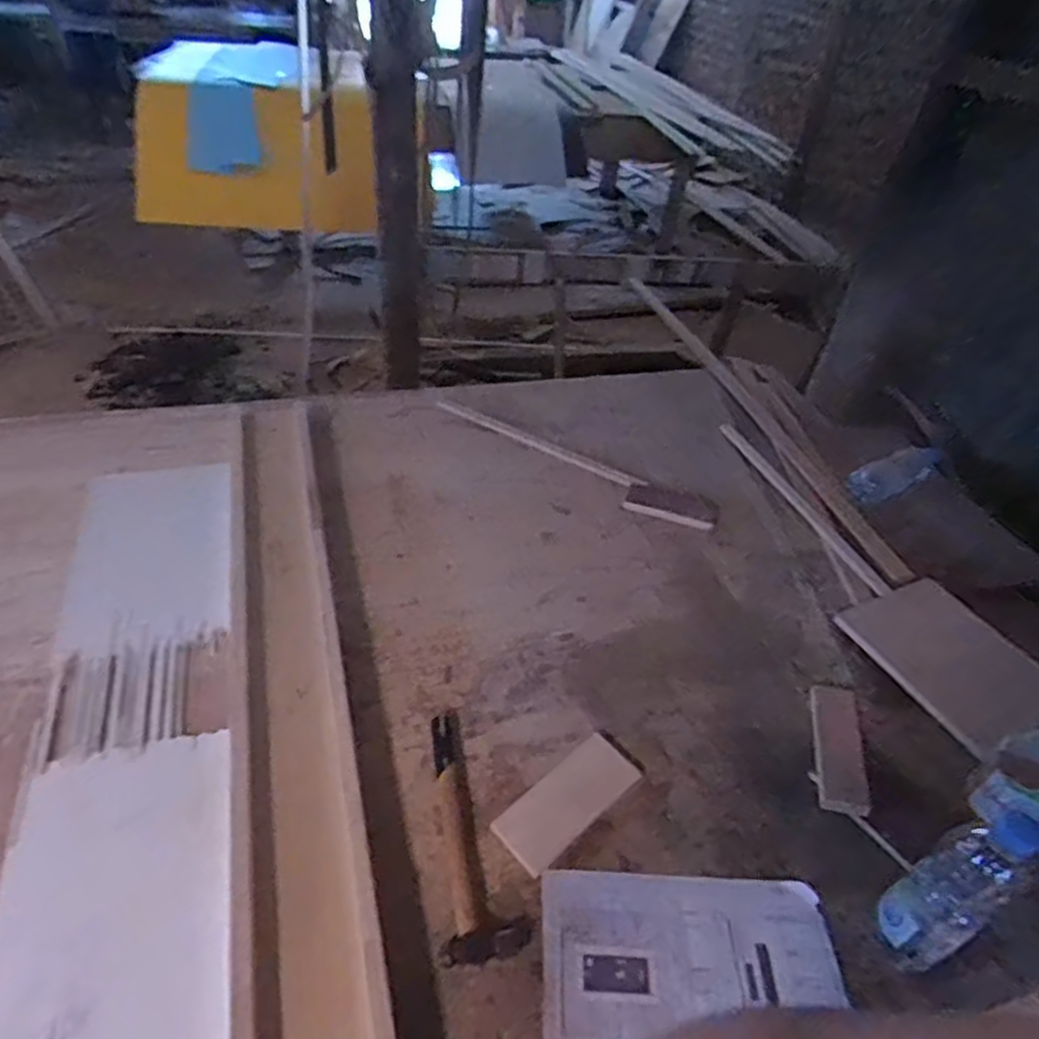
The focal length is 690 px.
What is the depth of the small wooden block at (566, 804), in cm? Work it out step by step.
Opposite edges: (511, 855), (624, 750)
True size ≈ 18.1 cm
Size in the image = √((624 - 511)² + (855 - 750)²) = 154 px
Distance from the camera = focal length · true size / size in the image = 690 · 18.1 / 154 = 81.1 cm
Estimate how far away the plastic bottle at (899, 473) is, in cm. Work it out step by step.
Opposite edges: (849, 493), (941, 454)
True size ≈ 19.1 cm
Size in the image = √((941 - 849)² + (493 - 454)²) = 100 px
Distance from the camera = focal length · true size / size in the image = 690 · 19.1 / 100 = 131.8 cm
